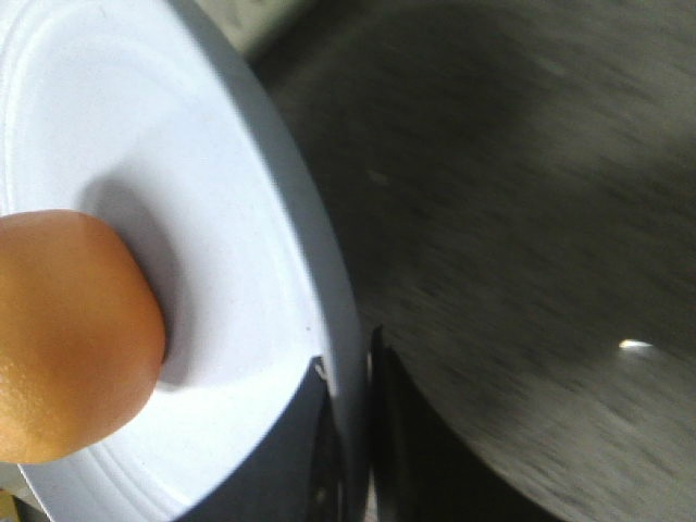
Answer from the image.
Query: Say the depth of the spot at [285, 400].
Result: Approx. 5.5 in
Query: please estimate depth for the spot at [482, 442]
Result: Approx. 6.9 in
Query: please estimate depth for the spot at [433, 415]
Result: Approx. 3.4 in
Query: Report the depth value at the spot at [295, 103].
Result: Approx. 8.1 in
